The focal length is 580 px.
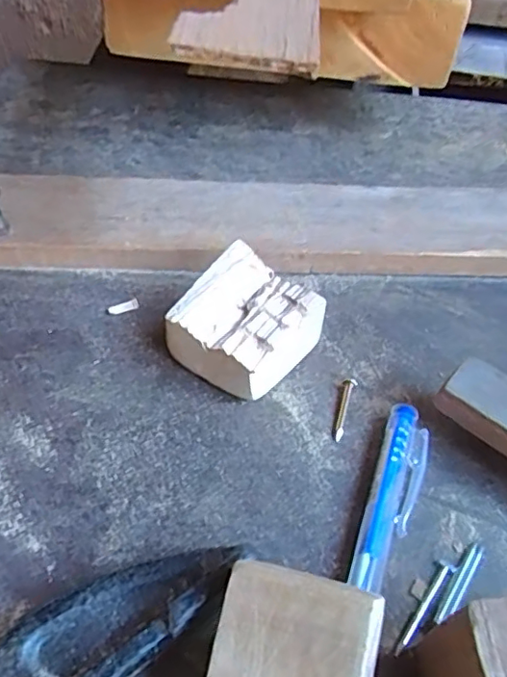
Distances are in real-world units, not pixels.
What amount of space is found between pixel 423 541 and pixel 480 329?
9.5cm

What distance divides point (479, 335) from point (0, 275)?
0.19 metres

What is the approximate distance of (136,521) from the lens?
0.541ft

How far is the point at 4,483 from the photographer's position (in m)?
0.17

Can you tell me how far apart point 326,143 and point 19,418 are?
0.21 metres

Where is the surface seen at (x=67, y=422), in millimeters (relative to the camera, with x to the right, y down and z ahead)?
(-60, 27, 186)

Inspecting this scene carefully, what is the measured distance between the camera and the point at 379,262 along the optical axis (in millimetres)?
238

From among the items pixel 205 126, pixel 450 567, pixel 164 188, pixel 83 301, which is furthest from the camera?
pixel 205 126

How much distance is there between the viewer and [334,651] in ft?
0.36

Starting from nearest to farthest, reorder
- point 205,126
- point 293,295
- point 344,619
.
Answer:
1. point 344,619
2. point 293,295
3. point 205,126

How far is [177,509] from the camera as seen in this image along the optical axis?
0.551 feet

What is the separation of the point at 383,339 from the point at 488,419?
0.187 ft

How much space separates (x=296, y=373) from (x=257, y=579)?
9.3 centimetres

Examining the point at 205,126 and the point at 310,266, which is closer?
the point at 310,266

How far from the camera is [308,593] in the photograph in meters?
0.12

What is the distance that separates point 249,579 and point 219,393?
3.25 inches

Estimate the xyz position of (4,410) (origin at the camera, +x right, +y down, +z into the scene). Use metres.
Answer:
(-0.081, 0.024, 0.188)

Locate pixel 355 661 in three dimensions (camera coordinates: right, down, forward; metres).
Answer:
(0.020, 0.063, 0.107)

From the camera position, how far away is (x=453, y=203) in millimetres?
263

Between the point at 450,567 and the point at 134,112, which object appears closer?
the point at 450,567

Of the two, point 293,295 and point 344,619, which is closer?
point 344,619

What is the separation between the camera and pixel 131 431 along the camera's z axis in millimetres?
185

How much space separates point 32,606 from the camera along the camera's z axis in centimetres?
14.8
